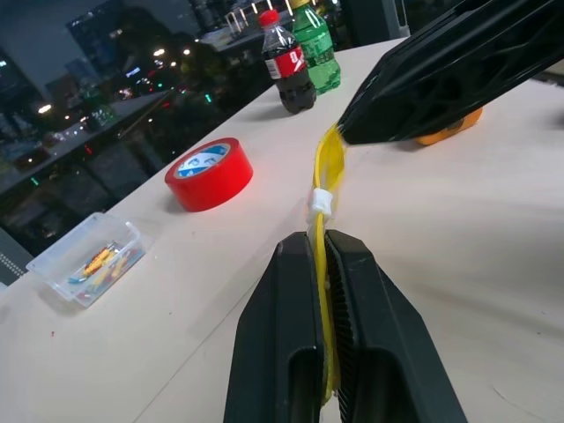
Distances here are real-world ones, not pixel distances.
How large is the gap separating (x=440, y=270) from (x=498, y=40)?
0.167m

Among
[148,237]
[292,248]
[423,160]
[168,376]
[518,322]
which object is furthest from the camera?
[148,237]

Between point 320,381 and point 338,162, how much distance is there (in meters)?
0.080

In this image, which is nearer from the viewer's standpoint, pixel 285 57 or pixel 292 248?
pixel 292 248

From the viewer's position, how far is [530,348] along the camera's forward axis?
168 millimetres

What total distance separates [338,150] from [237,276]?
0.200 m

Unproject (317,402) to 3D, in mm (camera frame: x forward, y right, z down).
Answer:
(62, 6, 33)

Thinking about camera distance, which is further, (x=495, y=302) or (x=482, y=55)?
(x=495, y=302)

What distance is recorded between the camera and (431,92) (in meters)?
0.092

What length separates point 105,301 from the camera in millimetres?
353

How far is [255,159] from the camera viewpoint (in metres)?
0.486

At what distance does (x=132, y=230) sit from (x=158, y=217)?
75 millimetres

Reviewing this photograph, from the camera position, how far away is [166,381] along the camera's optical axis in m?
0.238

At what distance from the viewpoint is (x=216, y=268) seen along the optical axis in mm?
323

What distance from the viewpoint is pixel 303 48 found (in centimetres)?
54.2

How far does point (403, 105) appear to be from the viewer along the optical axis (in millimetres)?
95

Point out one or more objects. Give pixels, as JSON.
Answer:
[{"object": "white slider", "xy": [322, 201]}]

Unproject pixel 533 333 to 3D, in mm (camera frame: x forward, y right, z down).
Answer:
(173, 125, 59)
